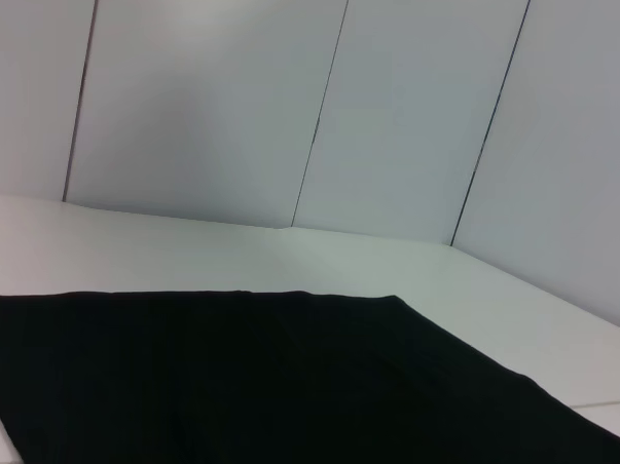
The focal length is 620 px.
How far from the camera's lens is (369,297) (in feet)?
2.767

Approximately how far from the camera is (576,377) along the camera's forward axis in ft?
2.431

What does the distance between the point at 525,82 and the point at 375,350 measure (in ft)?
2.552

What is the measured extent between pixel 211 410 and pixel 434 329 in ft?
1.248

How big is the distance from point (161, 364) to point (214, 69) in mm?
581

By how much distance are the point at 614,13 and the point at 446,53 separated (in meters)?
0.281

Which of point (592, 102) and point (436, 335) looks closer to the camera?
point (436, 335)

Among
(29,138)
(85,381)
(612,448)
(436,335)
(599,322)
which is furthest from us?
(599,322)

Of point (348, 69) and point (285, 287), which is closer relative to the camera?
point (285, 287)

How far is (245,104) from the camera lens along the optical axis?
3.306ft

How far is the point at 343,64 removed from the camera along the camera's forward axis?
1.074 m

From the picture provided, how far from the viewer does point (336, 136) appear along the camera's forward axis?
1.115m

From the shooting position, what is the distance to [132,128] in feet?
3.057

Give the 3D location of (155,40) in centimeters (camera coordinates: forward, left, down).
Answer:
(90.8, 22.2, -27.7)

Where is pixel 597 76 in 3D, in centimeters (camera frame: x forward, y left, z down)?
(110.2, -49.6, -26.9)

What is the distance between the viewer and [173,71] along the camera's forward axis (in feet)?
3.063

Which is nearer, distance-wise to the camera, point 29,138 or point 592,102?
point 29,138

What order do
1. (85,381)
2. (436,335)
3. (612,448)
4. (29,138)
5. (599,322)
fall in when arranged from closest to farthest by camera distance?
1. (85,381)
2. (612,448)
3. (436,335)
4. (29,138)
5. (599,322)

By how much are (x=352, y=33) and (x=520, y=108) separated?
38.4 cm

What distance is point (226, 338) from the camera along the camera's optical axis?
1.936 ft

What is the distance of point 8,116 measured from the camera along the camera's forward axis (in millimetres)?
845

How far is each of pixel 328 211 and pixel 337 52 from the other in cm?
28.4

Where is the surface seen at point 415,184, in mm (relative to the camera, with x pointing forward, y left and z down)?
(1242, -209, -95)
